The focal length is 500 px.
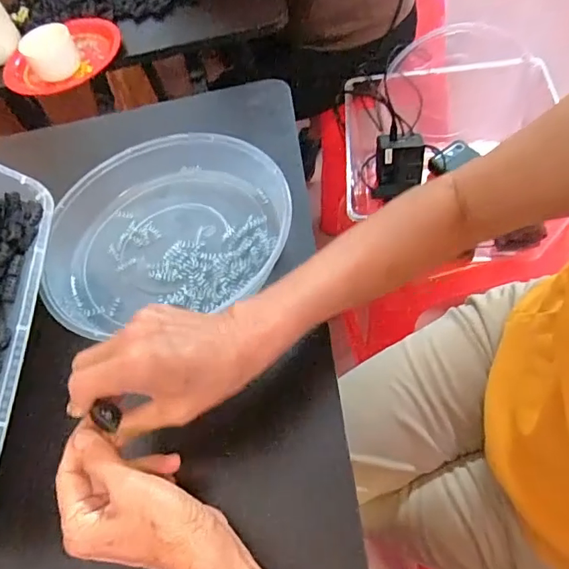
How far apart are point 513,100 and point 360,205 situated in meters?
0.31

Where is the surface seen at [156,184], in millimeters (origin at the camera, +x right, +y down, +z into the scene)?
(-137, -107, 536)

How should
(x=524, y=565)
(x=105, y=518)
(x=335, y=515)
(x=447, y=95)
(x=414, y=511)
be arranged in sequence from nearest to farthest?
(x=105, y=518)
(x=335, y=515)
(x=524, y=565)
(x=414, y=511)
(x=447, y=95)

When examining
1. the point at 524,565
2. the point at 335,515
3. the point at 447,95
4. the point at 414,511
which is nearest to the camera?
the point at 335,515

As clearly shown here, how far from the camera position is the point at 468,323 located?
54.2 cm

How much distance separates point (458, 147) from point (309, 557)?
734 millimetres

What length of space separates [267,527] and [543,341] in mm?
270

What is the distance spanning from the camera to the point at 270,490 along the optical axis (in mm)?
363

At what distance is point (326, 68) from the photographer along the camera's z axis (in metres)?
0.95

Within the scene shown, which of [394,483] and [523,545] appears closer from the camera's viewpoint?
[523,545]

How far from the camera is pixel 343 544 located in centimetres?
33.4

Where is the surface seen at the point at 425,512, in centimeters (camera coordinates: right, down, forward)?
(13.8, 22.4, 49.0)

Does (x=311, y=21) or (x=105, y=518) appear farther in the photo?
(x=311, y=21)

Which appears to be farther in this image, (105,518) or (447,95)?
(447,95)

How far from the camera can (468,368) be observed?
1.697ft

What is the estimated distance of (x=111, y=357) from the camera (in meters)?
0.30

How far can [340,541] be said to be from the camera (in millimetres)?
336

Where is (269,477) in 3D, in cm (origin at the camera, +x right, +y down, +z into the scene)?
(-1.1, 14.2, 36.9)

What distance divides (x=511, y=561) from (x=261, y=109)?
52.3 cm

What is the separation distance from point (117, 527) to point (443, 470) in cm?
34.0

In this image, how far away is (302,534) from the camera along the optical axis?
342mm

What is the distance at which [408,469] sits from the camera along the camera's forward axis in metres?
0.49

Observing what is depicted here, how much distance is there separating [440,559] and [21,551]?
0.40m
